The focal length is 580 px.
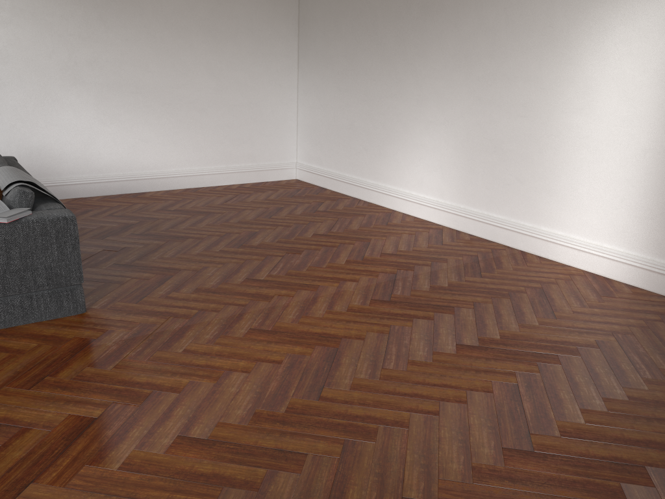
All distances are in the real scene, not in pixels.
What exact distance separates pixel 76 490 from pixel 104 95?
18.2 ft

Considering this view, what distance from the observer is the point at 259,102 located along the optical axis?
7.78m

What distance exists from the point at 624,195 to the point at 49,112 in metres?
5.84

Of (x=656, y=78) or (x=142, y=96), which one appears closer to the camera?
(x=656, y=78)

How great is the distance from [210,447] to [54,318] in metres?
1.72

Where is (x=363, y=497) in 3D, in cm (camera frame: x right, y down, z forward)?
(12, 88, 216)

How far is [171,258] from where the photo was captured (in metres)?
4.75

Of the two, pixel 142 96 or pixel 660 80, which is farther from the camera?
pixel 142 96

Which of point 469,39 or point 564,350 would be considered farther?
point 469,39

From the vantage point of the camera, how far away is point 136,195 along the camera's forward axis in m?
7.01

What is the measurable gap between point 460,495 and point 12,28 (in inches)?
248

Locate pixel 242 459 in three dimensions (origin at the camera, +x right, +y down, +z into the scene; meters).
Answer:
(-0.37, 0.80, 2.35)

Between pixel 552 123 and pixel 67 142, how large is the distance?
5.17m

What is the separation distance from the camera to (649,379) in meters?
3.10

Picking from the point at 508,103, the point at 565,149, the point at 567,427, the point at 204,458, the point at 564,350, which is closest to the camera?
the point at 204,458

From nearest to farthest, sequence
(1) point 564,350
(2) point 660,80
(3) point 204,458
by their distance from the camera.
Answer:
(3) point 204,458 < (1) point 564,350 < (2) point 660,80

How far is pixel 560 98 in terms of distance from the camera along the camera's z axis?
4.79 meters

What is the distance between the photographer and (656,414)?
2.77 metres

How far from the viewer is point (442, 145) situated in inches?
235

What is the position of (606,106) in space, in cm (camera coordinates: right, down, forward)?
(213, -121, 448)

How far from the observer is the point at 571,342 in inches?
137

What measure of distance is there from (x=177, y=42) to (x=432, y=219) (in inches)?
147

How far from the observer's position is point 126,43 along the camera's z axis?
6633 mm
